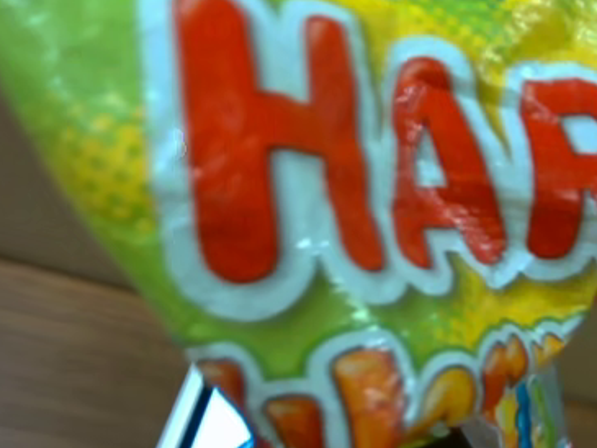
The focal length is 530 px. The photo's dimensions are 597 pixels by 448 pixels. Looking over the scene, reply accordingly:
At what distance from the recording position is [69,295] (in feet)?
1.182

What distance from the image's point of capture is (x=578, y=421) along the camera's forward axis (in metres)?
0.372

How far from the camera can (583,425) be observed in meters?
0.370

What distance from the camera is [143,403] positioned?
323 mm

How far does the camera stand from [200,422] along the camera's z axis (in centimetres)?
24.4

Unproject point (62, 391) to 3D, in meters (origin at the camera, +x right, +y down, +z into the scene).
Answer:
(-0.128, 0.092, 0.320)

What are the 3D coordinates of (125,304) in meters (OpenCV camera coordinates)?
(-0.110, 0.052, 0.364)

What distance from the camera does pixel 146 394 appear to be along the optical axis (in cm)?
32.7

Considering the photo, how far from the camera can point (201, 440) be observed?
0.240m

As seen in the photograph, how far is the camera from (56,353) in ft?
1.094

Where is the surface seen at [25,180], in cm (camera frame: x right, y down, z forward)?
(-14.8, -2.5, 31.5)

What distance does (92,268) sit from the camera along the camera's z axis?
0.363 metres

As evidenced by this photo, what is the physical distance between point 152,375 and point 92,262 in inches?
3.25
